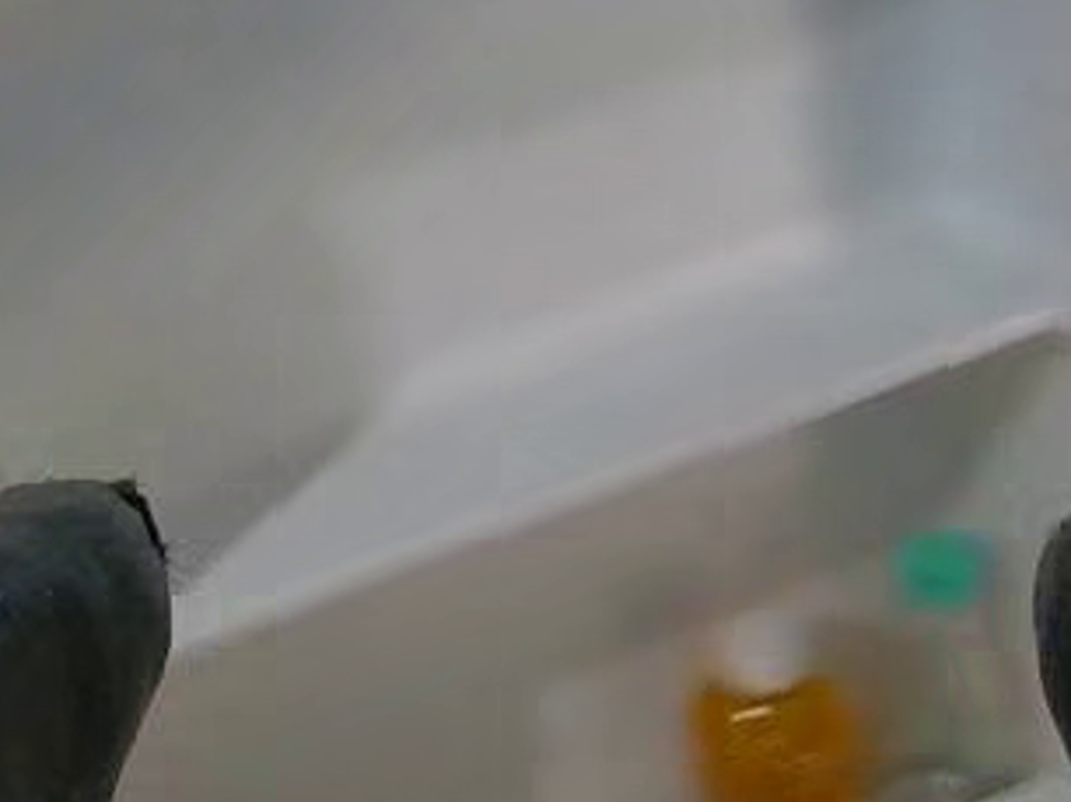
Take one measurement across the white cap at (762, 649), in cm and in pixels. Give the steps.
Real size: about 3.4 cm
Endpoints: (715, 649), (810, 649)
Apparent size = 810 - 715 = 95 px
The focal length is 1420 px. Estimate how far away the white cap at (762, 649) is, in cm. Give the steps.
Depth = focal length * real size / apparent size = 1420 * 3.4 / 95 = 50.8 cm
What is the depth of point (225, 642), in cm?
39.0
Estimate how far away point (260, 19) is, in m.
0.355
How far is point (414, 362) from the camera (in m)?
0.425
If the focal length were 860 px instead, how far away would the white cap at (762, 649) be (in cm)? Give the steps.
Depth = focal length * real size / apparent size = 860 * 3.4 / 95 = 30.8 cm
